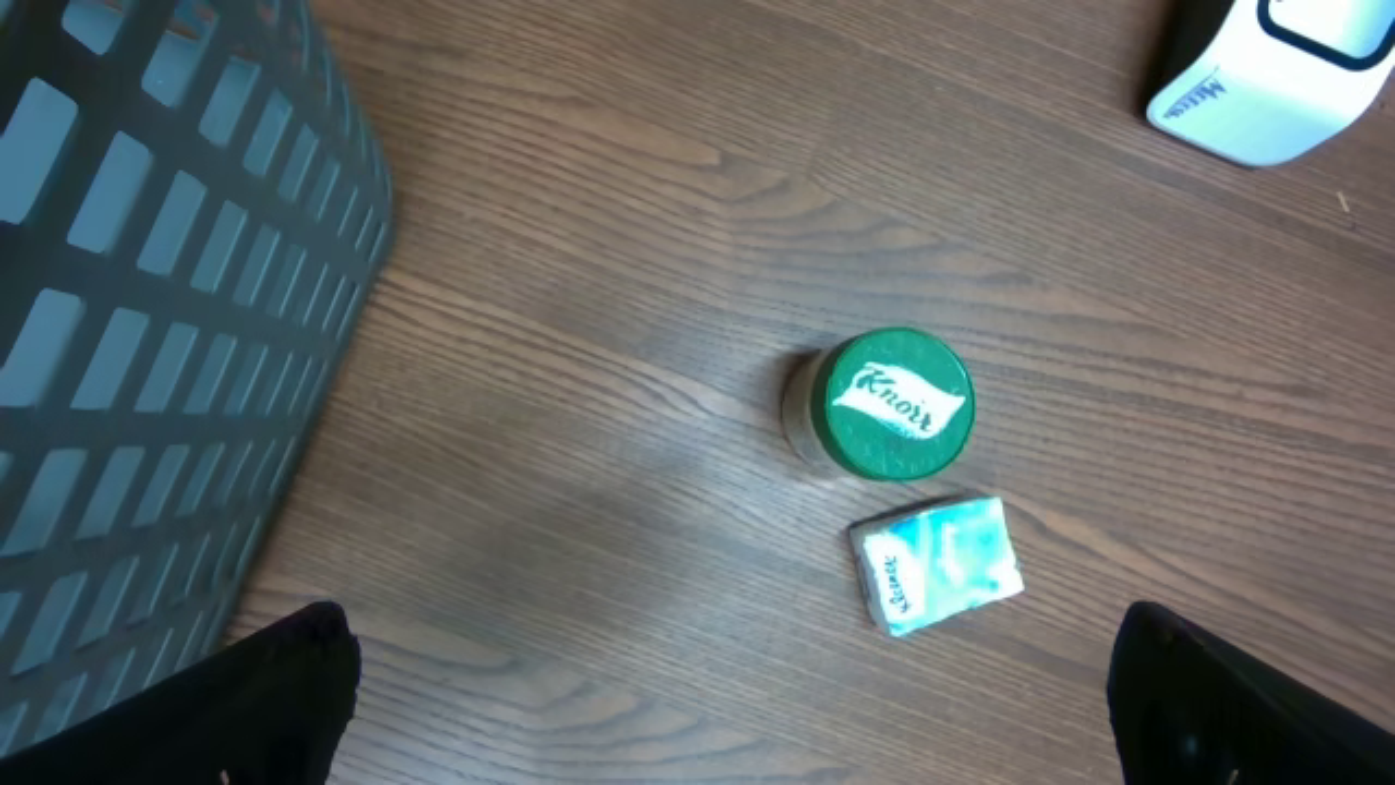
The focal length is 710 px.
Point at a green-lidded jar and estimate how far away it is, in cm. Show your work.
Pixel: (879, 406)
Endpoints: (879, 330), (879, 480)
Span in pixels = 480 - 330 = 150 px
Actual span: about 6.3 cm
Distance from the camera = focal length * actual span / span in pixels = 710 * 6.3 / 150 = 29.8 cm
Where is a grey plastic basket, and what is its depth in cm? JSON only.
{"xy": [197, 184], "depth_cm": 17.9}
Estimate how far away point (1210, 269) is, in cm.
40.7
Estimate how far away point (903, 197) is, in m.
0.393
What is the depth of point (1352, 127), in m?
0.423
